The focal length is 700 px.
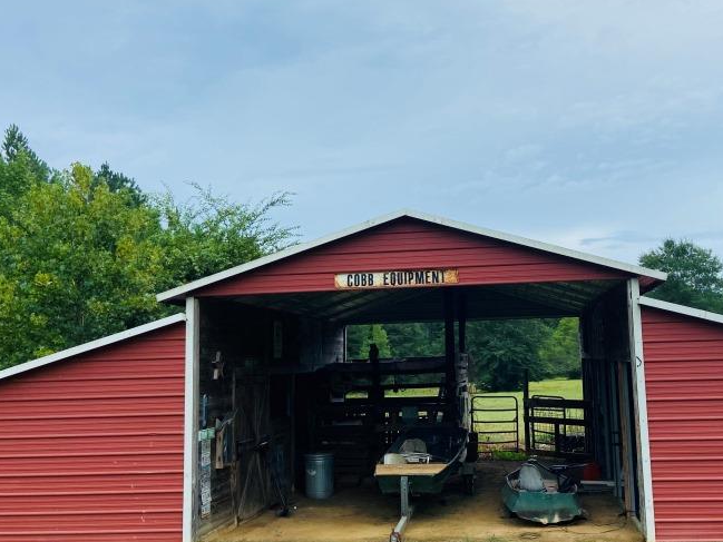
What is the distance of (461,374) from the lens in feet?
49.9

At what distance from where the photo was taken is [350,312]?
1549cm

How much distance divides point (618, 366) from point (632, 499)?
5.98ft

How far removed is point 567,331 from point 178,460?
56932mm

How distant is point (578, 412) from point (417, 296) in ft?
47.8

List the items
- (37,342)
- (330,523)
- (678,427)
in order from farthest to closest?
(37,342) > (330,523) > (678,427)

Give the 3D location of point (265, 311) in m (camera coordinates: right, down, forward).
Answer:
(-1.55, 0.67, 11.83)

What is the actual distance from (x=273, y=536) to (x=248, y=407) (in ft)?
6.87

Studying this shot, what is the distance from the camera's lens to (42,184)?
50.5ft

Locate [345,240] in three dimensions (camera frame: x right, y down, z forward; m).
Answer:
(-0.18, -0.37, 8.77)

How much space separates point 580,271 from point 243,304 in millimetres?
5009

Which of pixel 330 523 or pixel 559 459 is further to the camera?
pixel 559 459

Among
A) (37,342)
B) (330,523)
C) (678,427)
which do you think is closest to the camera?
(678,427)

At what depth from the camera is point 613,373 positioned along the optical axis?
34.6 ft

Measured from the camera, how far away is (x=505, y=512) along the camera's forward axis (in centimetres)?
1004

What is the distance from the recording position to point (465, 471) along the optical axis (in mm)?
11472

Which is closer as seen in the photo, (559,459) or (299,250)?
(299,250)

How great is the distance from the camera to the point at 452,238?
8.51 m

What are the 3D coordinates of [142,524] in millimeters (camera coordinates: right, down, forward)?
(-2608, 3061, 8774)

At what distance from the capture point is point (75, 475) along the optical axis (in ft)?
29.4

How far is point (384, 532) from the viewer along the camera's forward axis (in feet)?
30.8

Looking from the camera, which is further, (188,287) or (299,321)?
(299,321)

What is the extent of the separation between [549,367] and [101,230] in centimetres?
4607
